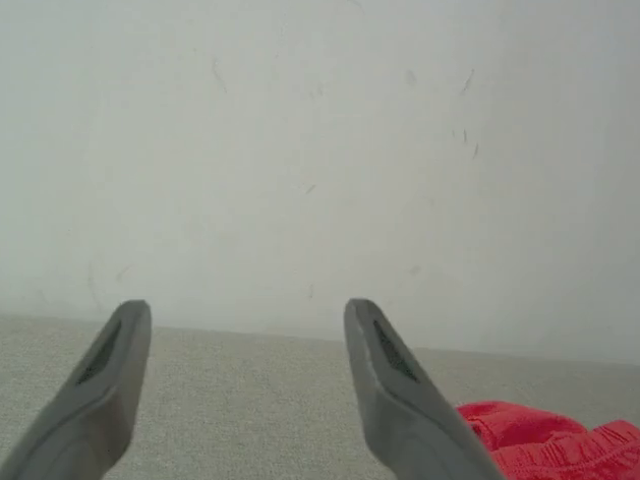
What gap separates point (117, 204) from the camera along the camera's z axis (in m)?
0.524

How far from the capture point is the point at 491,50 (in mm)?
547

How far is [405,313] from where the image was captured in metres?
0.655

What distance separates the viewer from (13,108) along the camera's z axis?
465mm

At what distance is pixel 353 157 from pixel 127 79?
9.83 inches

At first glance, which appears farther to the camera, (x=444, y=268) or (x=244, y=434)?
(x=444, y=268)

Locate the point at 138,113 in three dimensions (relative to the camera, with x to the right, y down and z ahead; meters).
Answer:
(-0.186, -0.129, 0.493)

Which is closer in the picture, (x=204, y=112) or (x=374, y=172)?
(x=204, y=112)

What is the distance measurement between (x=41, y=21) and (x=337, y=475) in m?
0.465

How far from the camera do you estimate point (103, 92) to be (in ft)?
1.569

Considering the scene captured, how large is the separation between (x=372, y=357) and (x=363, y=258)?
1.724 feet

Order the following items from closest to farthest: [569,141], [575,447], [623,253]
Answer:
[575,447], [569,141], [623,253]

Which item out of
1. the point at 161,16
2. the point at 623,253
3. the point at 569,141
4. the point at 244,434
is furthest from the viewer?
the point at 623,253

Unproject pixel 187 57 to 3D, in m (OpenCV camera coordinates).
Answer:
(-0.132, -0.181, 0.484)

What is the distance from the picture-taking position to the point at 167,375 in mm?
377

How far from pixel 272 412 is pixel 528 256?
0.431 meters

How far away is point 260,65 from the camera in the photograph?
50.2cm

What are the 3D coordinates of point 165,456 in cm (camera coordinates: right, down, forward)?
(-9.5, 13.3, 29.7)

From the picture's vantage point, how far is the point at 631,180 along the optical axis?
0.642 m

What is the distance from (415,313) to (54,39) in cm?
51.6

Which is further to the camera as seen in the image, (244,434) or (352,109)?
(352,109)

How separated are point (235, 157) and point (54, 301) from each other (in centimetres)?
27.2

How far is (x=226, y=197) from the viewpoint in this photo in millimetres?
547
